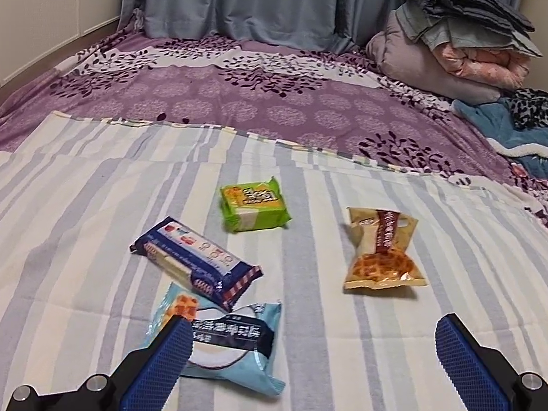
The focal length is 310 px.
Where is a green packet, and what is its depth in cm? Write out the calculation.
Pixel: (255, 205)
Opposite edges: (221, 211), (284, 201)
Apparent size = sqrt((284 - 221)**2 + (211 - 201)**2) = 64 px
Actual size ~ 7.0 cm
Depth = focal length * actual size / apparent size = 310 * 7.0 / 64 = 33.9 cm
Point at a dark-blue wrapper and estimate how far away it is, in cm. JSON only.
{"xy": [195, 263], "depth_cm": 25.4}
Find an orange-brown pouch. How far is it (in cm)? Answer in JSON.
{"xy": [380, 250], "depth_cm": 29.3}
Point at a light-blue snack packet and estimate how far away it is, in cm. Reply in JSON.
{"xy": [235, 343], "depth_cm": 20.0}
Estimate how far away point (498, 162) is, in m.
0.857
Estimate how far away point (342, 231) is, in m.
0.359
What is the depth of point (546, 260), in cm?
41.8
